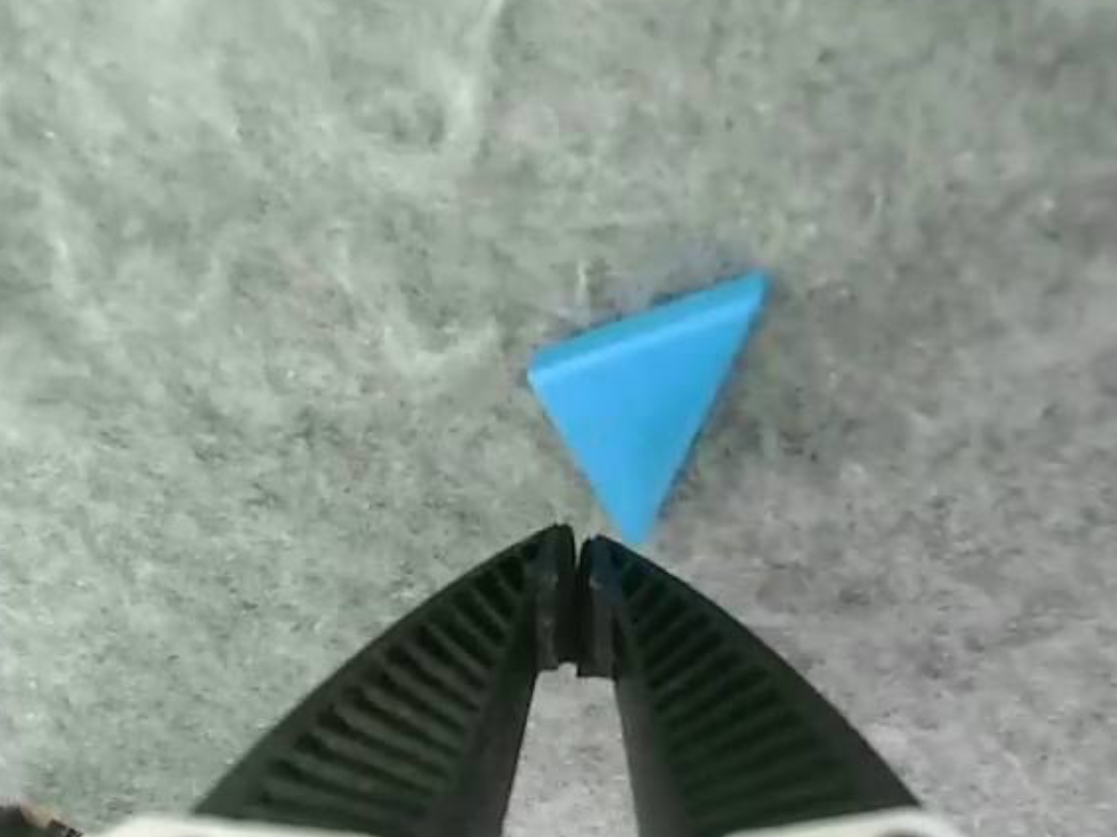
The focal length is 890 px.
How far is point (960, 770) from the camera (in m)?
0.170
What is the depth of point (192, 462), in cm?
16.0
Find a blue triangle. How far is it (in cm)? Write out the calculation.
Pixel: (652, 387)
Opposite edges: (560, 340), (707, 413)
Span in the image = √((707 - 560)² + (413 - 340)²) = 164 px
Physical span ≈ 2.3 cm
Distance = focal length · physical span / span in the image = 890 · 2.3 / 164 = 12.5 cm
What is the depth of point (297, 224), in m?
0.130
